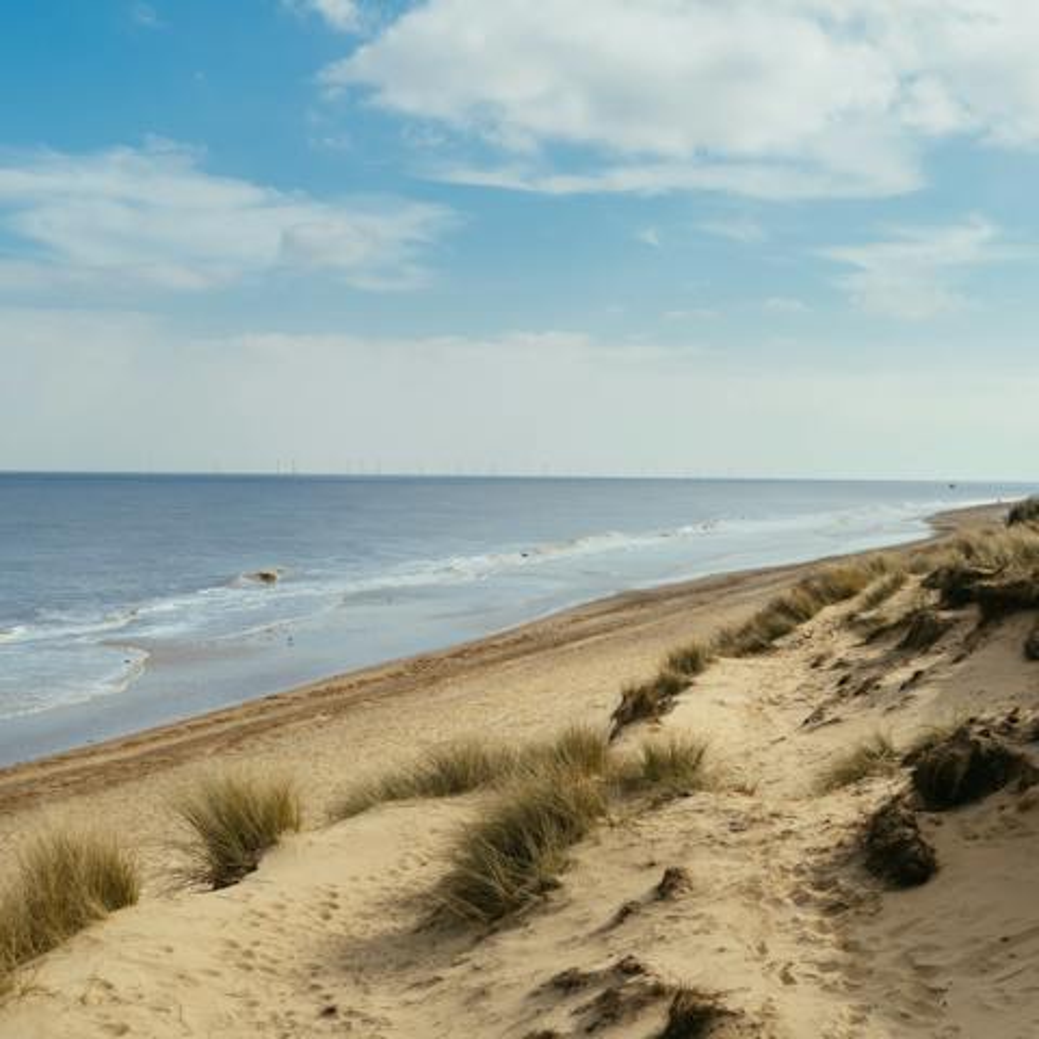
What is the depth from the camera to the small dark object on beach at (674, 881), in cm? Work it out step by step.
Edge pixels: (655, 886), (689, 886)
Real size parallel to the image plane: about 16.9 cm
Size in pixels = 689 - 655 = 34 px
Focal length: about 1140 px
Depth = focal length * real size / size in pixels = 1140 * 16.9 / 34 = 566.6 cm
